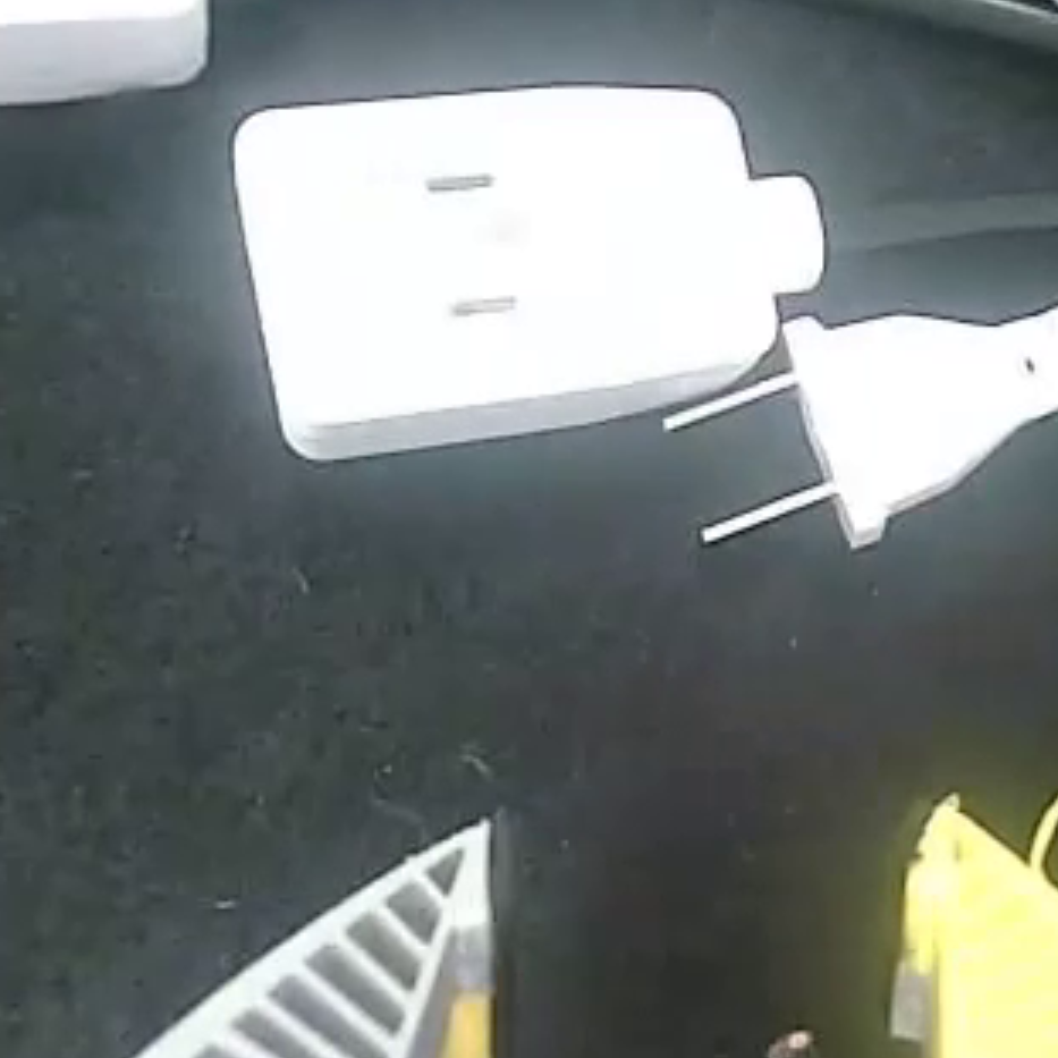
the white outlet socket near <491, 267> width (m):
0.032
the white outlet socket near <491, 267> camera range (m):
0.147
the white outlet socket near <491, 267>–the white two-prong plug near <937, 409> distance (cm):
4.8
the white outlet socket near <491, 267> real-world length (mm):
56
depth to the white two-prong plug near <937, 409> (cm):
16.0
